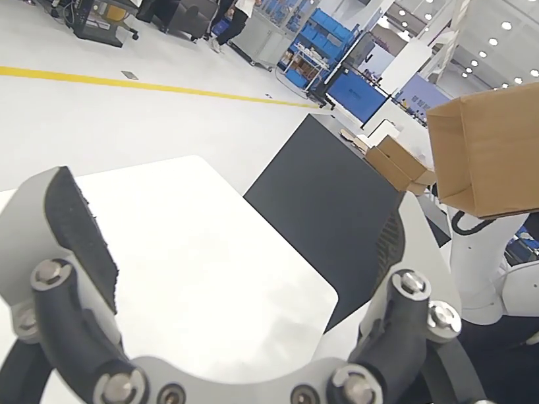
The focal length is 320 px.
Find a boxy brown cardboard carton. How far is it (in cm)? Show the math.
Position in the image: (525, 147)
Edge pixels: (507, 89), (527, 211)
Size in pixels = √((527 − 507)² + (211 − 89)²) = 124 px
Real size ≈ 8.1 cm
Distance = focal length × real size ÷ size in pixels = 320 × 8.1 ÷ 124 = 20.9 cm
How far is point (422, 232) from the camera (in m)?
0.10
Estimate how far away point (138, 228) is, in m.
0.65
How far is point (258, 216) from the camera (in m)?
0.93
